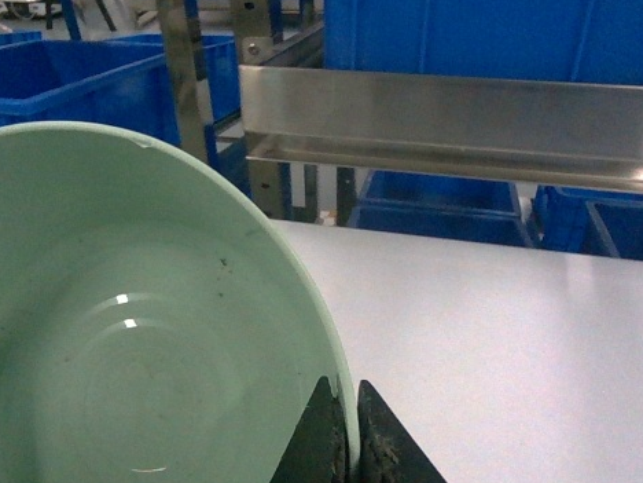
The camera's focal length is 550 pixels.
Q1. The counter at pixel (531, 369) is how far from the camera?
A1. 48.3 centimeters

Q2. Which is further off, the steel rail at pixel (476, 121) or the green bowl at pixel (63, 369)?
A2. the steel rail

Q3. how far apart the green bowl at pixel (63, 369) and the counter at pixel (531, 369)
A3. 43.2 centimeters

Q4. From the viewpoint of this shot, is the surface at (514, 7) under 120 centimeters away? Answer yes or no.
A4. yes

